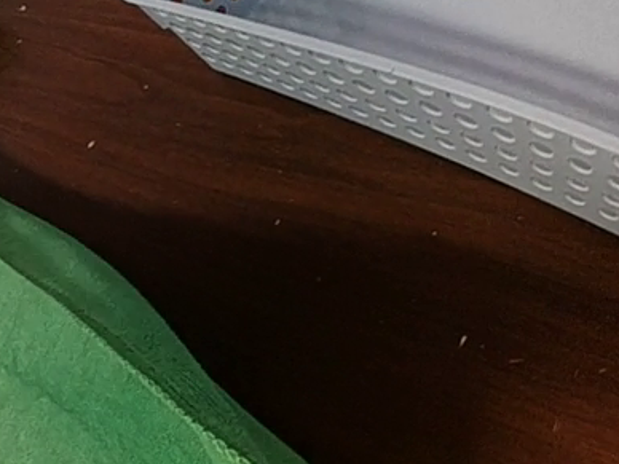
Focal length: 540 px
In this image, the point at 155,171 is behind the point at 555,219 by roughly 9 cm.
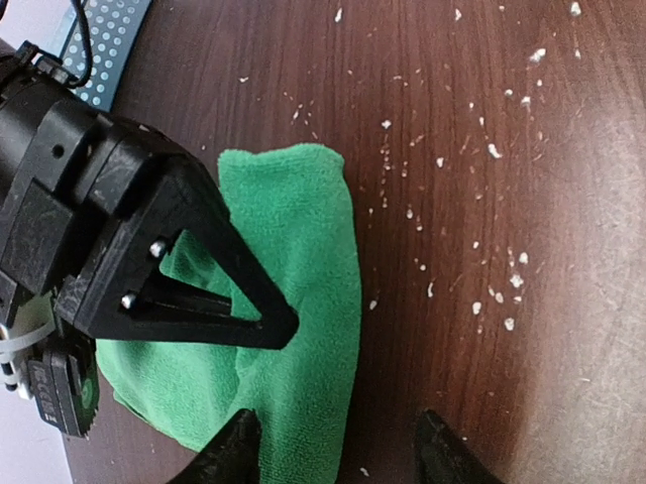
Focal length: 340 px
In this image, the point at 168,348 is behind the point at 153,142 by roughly 9 cm.
